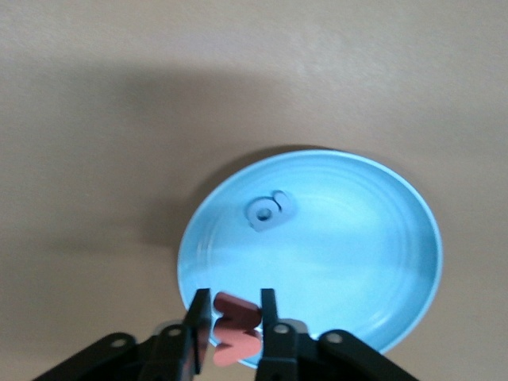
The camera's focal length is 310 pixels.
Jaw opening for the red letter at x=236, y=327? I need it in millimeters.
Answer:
20 millimeters.
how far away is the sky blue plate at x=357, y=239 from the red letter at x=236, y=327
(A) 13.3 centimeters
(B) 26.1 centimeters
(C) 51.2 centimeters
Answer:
(A) 13.3 centimeters
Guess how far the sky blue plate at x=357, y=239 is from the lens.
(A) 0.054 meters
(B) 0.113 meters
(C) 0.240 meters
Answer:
(C) 0.240 meters
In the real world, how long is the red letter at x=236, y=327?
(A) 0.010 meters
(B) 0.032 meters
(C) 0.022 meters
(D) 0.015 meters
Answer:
(B) 0.032 meters
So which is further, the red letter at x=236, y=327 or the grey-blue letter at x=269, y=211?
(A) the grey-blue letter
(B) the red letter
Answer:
(A) the grey-blue letter
